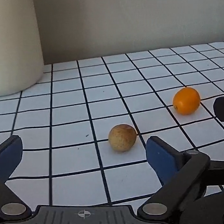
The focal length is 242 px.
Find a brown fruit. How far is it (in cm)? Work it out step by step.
Position in the image: (122, 137)
Endpoints: (108, 142), (137, 133)
Span in pixels = √((137 - 108)² + (142 - 133)²) = 30 px
Real span ≈ 2.8 cm
Depth = focal length · real span / span in pixels = 242 · 2.8 / 30 = 22.6 cm
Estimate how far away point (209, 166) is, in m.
0.083
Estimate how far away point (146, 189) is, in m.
0.180
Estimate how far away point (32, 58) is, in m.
0.364
